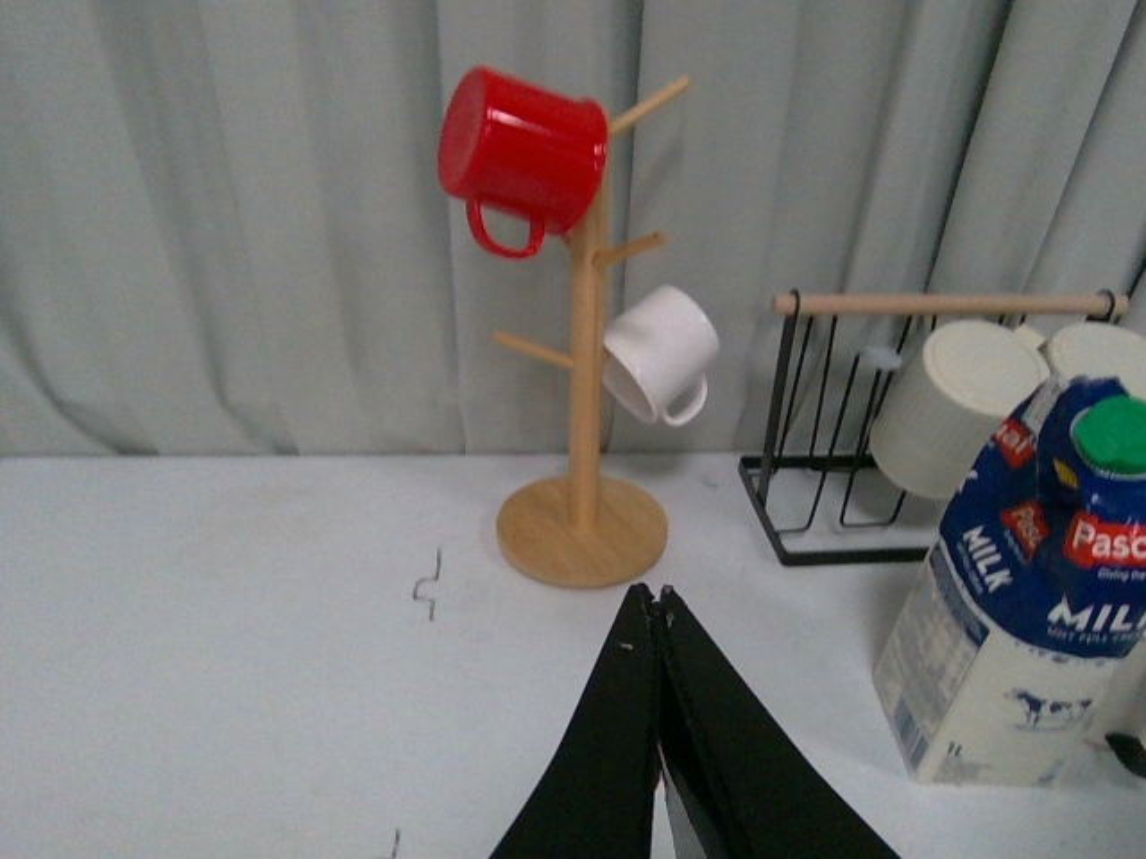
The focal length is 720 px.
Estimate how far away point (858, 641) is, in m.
0.45
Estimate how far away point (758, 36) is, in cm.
43.1
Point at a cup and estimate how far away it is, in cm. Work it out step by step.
Location: (523, 147)
Edge pixels: (440, 144), (595, 193)
Size in the image = √((595 − 440)² + (193 − 144)²) = 163 px
Actual size ≈ 8.7 cm
Distance = focal length × actual size ÷ size in the image = 720 × 8.7 ÷ 163 = 38.4 cm
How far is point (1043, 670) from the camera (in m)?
0.30
